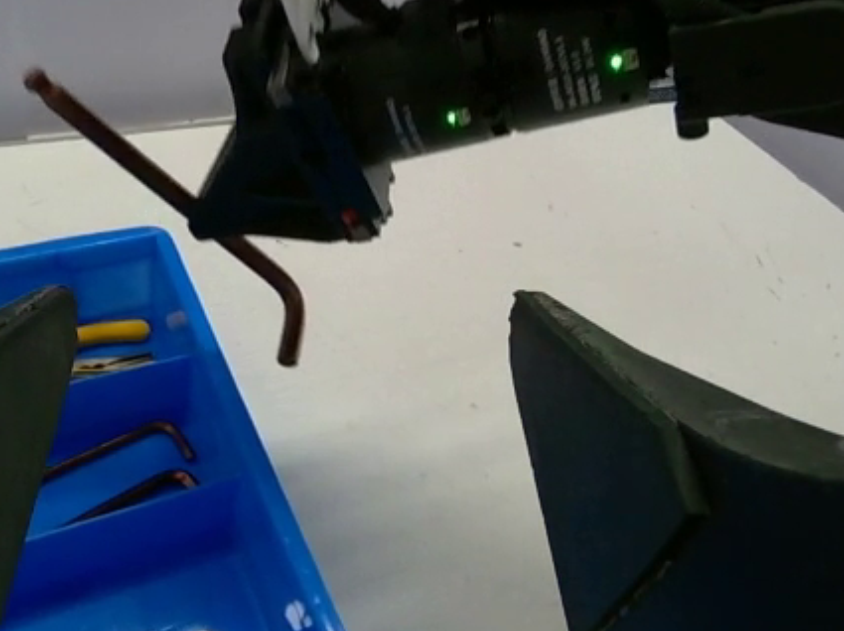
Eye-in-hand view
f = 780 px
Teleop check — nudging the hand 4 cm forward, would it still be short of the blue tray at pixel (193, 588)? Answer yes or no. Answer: no
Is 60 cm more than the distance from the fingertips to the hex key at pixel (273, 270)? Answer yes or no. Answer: yes
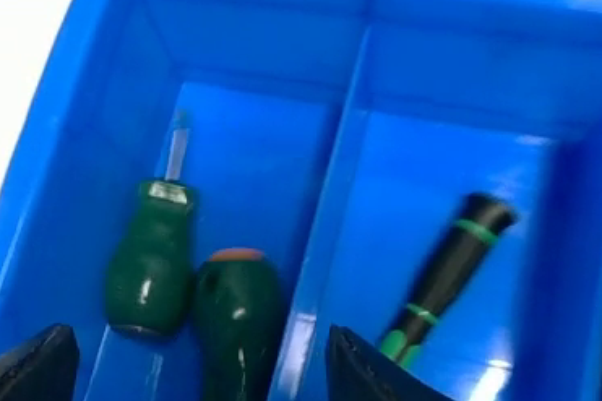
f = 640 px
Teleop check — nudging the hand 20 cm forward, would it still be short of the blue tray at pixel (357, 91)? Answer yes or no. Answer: no
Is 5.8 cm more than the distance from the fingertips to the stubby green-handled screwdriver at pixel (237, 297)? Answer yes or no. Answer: no
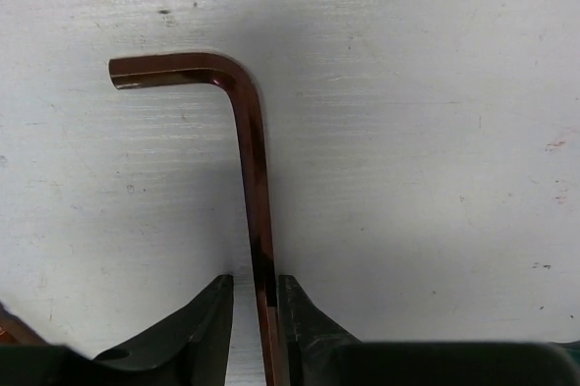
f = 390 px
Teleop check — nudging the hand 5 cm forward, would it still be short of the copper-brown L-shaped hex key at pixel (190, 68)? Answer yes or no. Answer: no
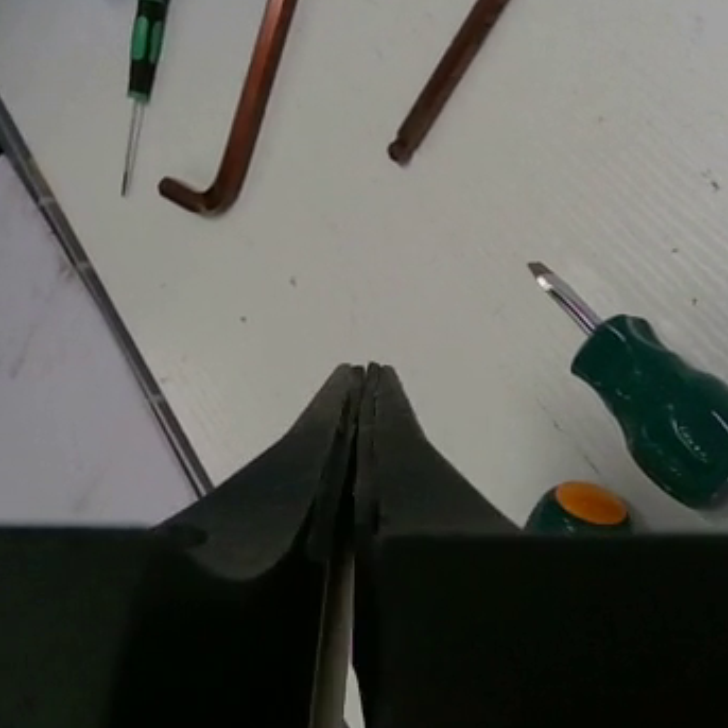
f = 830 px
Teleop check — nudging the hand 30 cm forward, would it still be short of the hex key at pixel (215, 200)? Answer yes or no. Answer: no
